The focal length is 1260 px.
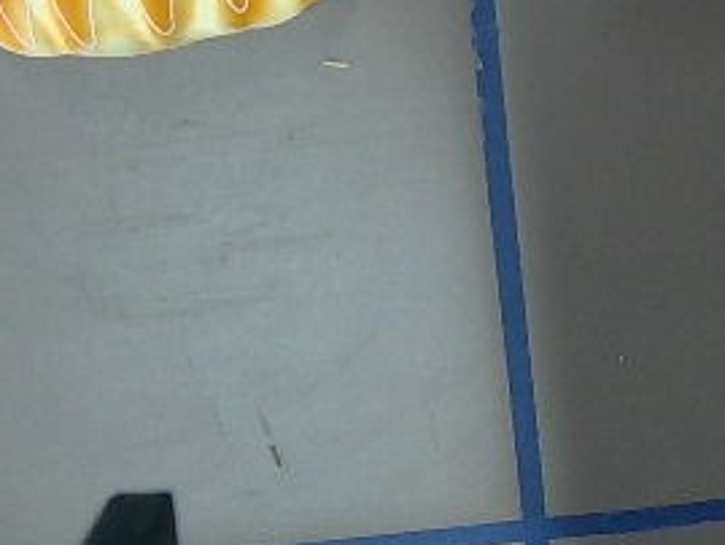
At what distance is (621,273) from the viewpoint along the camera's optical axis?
0.493 meters

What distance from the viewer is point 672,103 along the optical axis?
18.59 inches

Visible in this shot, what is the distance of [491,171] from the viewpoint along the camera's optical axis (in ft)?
1.593

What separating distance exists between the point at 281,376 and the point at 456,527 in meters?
0.097

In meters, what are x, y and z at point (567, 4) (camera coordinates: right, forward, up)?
(0.077, 0.465, 0.101)

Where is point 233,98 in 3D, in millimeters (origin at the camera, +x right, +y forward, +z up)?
(-49, 486, 67)

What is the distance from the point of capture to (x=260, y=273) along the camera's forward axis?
505mm

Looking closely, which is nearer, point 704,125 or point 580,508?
point 704,125

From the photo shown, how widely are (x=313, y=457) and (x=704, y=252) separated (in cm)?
17.9

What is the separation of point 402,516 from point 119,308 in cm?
14.3

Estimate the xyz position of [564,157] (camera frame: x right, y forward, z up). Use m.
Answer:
(0.078, 0.482, 0.044)

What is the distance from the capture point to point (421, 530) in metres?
0.531

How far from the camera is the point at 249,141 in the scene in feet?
1.608

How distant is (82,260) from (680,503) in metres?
0.262

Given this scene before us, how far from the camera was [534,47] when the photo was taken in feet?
1.544

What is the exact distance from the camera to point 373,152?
0.487 metres

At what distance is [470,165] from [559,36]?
6.0 cm

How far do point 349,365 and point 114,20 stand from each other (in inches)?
6.42

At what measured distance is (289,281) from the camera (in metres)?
0.505
